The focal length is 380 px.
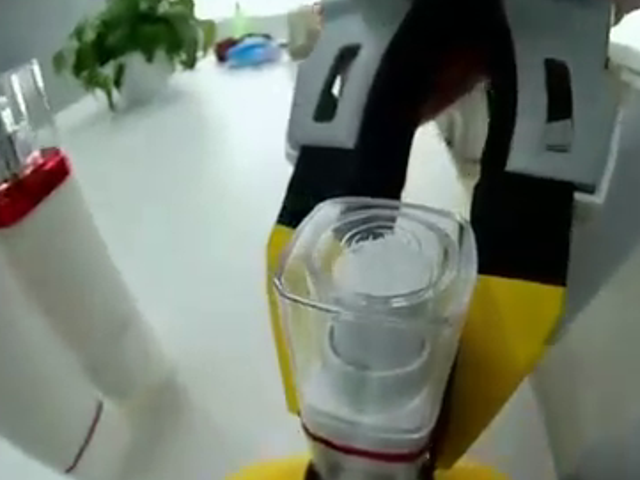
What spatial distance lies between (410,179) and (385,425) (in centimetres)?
29.1

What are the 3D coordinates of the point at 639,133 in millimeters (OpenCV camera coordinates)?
(165, -64, 141)

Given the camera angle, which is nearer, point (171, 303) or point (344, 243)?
point (344, 243)

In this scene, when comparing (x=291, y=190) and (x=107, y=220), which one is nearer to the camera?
(x=291, y=190)

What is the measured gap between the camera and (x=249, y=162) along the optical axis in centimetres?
40.1

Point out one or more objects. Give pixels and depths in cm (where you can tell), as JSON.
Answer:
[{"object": "red-banded bottle", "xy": [41, 218], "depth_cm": 10.5}, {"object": "potted plant", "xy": [139, 30], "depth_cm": 64.3}, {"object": "clear square cap", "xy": [374, 307]}]

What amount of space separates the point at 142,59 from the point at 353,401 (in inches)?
34.22

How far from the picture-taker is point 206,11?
1934mm

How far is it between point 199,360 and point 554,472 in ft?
0.621

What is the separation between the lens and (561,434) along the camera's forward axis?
14.8 cm

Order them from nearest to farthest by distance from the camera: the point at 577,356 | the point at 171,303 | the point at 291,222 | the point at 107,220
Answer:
the point at 291,222 → the point at 577,356 → the point at 171,303 → the point at 107,220

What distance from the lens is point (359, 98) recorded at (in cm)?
9.4

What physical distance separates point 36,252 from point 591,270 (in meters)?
0.259

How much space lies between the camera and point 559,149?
0.073 metres

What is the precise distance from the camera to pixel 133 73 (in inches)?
28.31

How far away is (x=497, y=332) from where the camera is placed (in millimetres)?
71

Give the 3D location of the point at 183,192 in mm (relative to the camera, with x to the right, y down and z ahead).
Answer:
(-137, -50, 361)

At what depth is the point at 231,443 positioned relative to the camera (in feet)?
0.498
